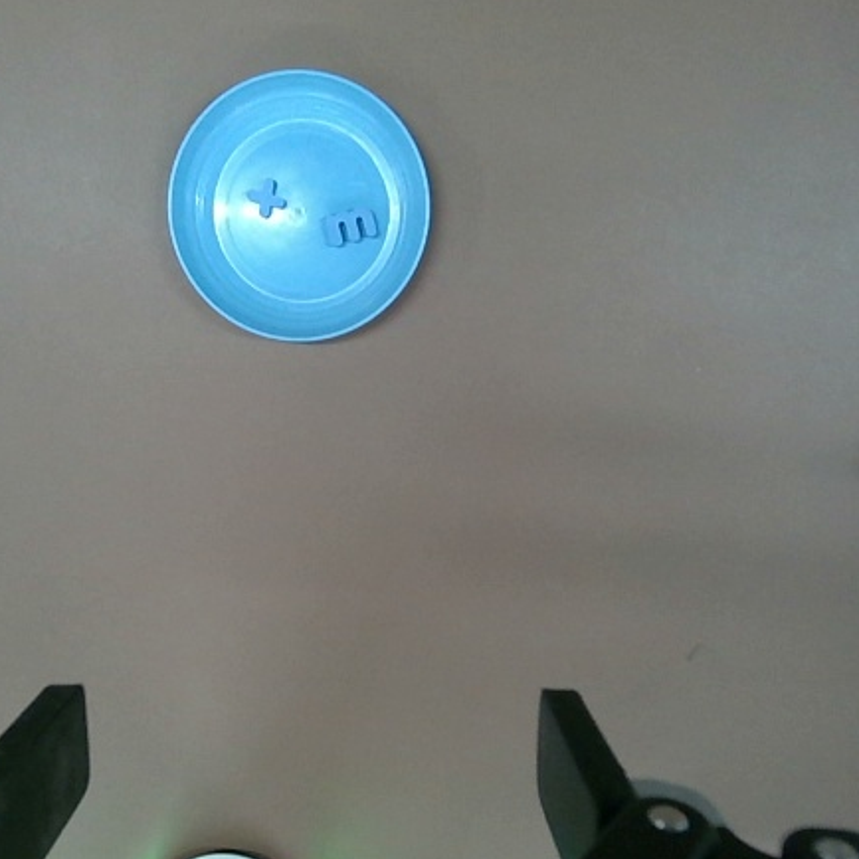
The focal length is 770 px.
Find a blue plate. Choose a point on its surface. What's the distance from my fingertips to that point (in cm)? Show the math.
Where the fingertips would meet: pixel (312, 732), depth: about 16.4 cm
Blue plate: pixel (299, 185), depth: about 59.4 cm
Ahead = object depth - fingertip depth = 59.4 - 16.4 = 43.0 cm
Right of the fingertips: about -3.7 cm
Down from the fingertips: about -26.1 cm
Straight-line distance = sqrt(ahead^2 + right^2 + down^2) = sqrt(43.0^2 + (-3.7)^2 + (-26.1)^2) = 50.4 cm
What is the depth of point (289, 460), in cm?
64.0
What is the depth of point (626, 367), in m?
0.620
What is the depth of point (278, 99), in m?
0.573
